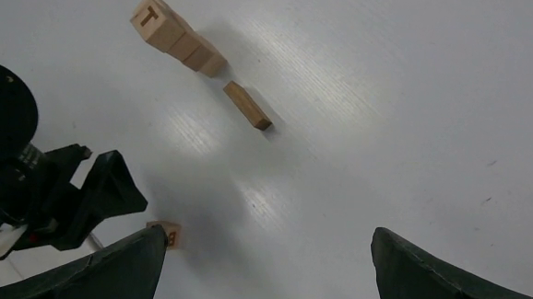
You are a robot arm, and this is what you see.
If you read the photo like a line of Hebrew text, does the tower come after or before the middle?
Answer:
After.
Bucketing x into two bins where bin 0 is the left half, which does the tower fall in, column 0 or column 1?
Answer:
Column 0.
